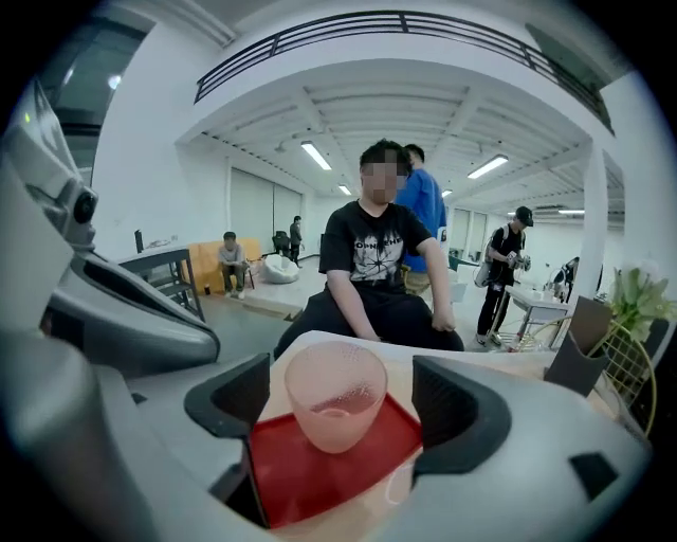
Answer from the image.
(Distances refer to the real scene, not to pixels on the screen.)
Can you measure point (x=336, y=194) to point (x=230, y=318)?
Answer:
~4.46 m
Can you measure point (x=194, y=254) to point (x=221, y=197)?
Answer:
~1.17 m
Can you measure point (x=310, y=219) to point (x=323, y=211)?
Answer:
~0.50 m
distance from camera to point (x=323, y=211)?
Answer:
~4.85 m
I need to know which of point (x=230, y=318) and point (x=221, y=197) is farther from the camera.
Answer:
Point (x=221, y=197)
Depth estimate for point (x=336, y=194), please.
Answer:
~4.64 m
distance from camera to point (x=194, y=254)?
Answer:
~1.91 m
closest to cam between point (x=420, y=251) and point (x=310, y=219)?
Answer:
Point (x=420, y=251)
